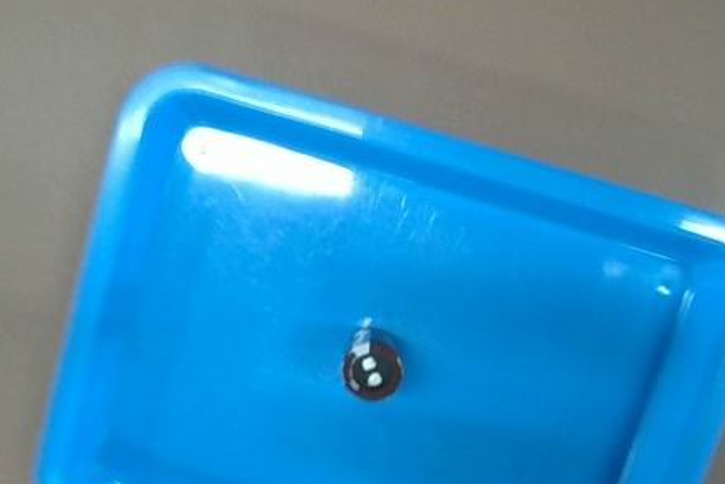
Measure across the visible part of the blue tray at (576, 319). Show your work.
Physical span ≈ 33.1 cm
Edges: (77, 290), (702, 474)
Span in the image = √((702 − 77)² + (474 − 290)²) = 652 px
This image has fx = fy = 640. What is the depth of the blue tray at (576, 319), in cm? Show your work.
Distance = focal length × physical span ÷ span in the image = 640 × 33.1 ÷ 652 = 32.5 cm
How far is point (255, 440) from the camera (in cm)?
36.1
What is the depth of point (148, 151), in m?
0.327
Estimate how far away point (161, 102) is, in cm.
31.6
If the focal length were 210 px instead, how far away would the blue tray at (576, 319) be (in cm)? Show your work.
Distance = focal length × physical span ÷ span in the image = 210 × 33.1 ÷ 652 = 10.7 cm
